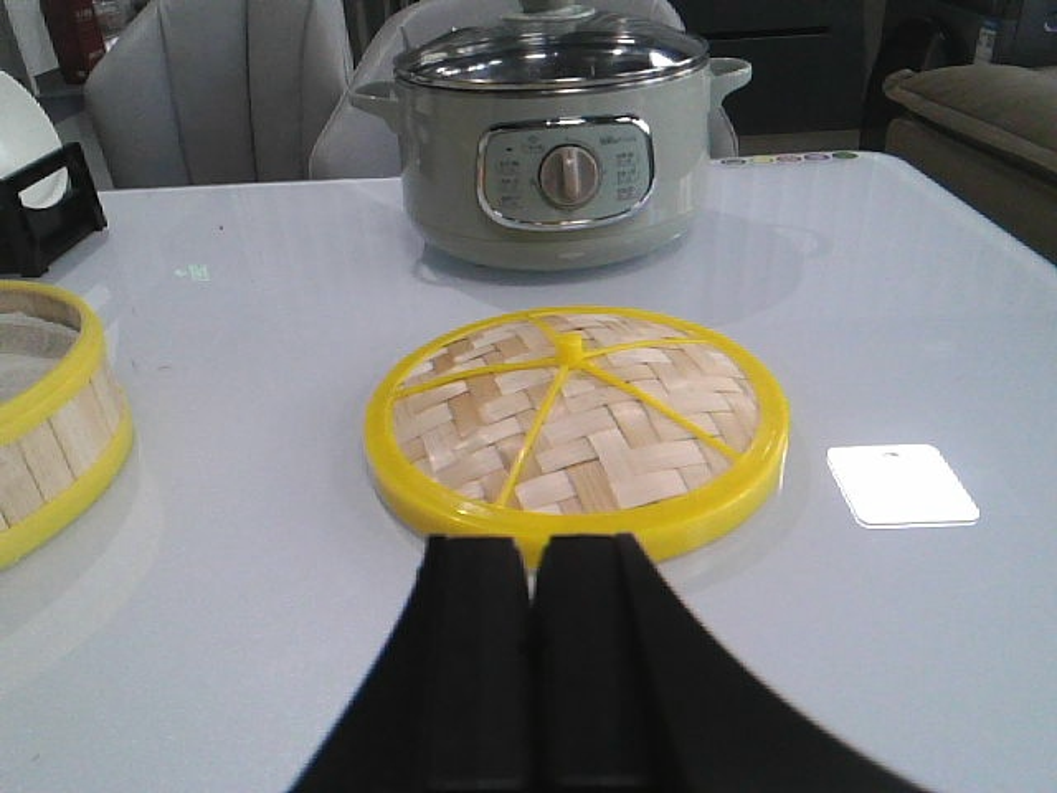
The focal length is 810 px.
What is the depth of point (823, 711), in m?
0.284
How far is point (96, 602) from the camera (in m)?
0.346
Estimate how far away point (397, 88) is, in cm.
59.7
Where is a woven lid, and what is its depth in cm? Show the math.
Position in the image: (537, 425)
Edges: (367, 445), (786, 424)
Span in the image = sqrt((786 - 367)**2 + (445 - 424)**2) = 420 px
Physical span ~ 20.7 cm
Depth = focal length * physical span / span in the image = 810 * 20.7 / 420 = 39.9 cm
